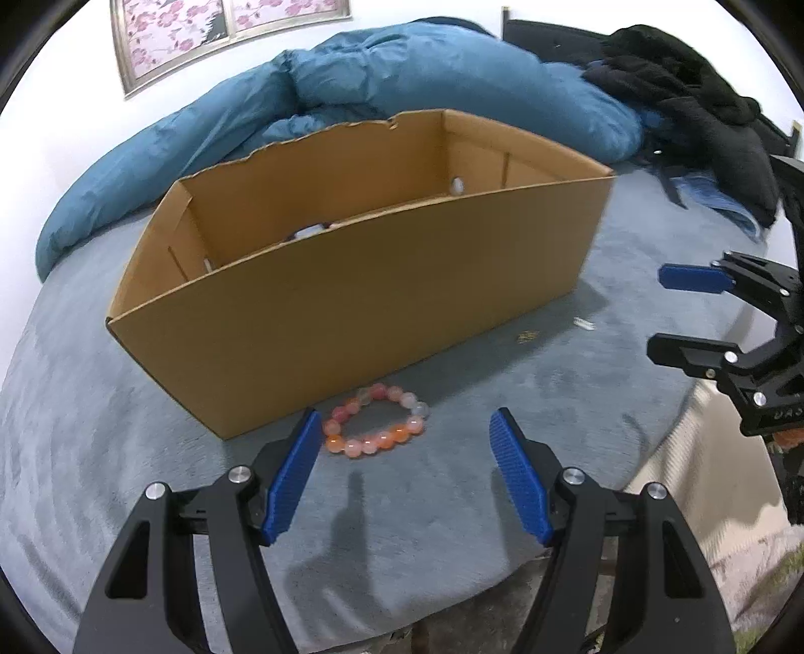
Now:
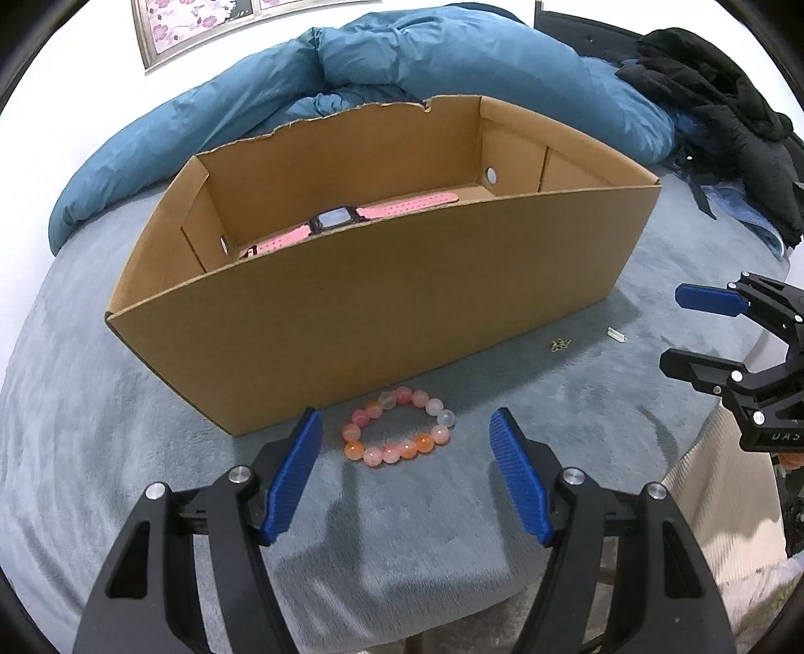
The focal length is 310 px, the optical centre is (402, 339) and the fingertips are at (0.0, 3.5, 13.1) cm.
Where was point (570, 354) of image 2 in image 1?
[537, 344]
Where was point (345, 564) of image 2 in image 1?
[332, 553]
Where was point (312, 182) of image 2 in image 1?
[288, 201]
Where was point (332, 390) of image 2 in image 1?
[314, 389]
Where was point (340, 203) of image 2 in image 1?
[316, 221]
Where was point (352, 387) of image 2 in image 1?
[331, 385]
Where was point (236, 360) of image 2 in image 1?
[224, 360]
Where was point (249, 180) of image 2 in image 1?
[229, 202]
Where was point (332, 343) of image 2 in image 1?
[308, 341]
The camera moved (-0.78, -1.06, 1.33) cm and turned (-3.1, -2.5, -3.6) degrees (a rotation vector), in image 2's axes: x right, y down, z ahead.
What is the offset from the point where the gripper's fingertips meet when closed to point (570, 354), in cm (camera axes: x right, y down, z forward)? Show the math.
Match in image 1: (537, 344)
Lens distortion: large, but it mostly cancels out here
Corrected for the turn = (537, 344) rotated by (3.1, 2.5, 3.6) degrees = (553, 336)
Parallax in y = 336 - 354 = -18 px
Pixels from centre = 336 - 339 = -3 px
Depth = (focal length * move down - pixels from centre * move ahead) / parallax = (310 * (-1.06) - (-3) * 1.33) / (-18) = (-328.6 - (-3.99)) / (-18) = -324.61 / (-18) = 18.0 cm
Right of the camera: about 10.8 cm
Down from the camera: about 0.9 cm
Offset = (right, down, depth) - fingertips = (10.8, 0.9, 18.0) - (0.0, 3.5, 13.1) = (10.8, -2.6, 4.9) cm
Between the fingers? no
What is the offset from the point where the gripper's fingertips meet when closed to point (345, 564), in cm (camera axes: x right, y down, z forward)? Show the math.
Match in image 1: (332, 553)
Lens distortion: too large to triangulate
Depth by eye: about 11.7 cm
Right of the camera: about -2.7 cm
Down from the camera: about 10.6 cm
Offset = (right, down, depth) - fingertips = (-2.7, 10.6, 11.7) - (0.0, 3.5, 13.1) = (-2.7, 7.1, -1.4) cm
Between the fingers? no
